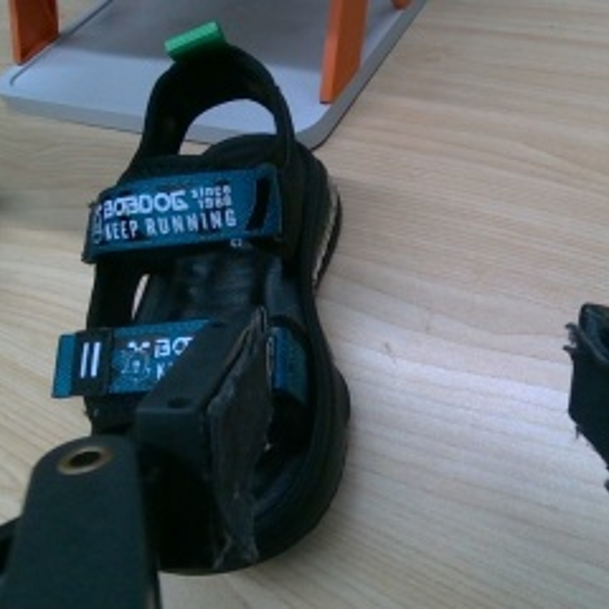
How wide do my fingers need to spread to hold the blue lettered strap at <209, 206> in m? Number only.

0.019

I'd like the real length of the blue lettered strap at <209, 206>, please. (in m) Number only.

0.058

